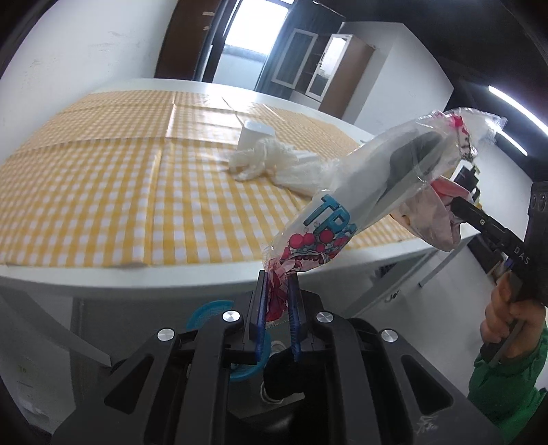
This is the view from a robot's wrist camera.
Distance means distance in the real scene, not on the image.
Input: Give me the direct distance from the spot at pixel (112, 283) to the spot at pixel (184, 215). A rough figure will do.
Output: 106 mm
Input: Say how far the spot at pixel (132, 340) is from the spot at pixel (370, 89). A rough figure will do.
Output: 3092 mm
Input: Estimate depth: the spot at pixel (184, 215). A rough figure will do.
Output: 209 mm
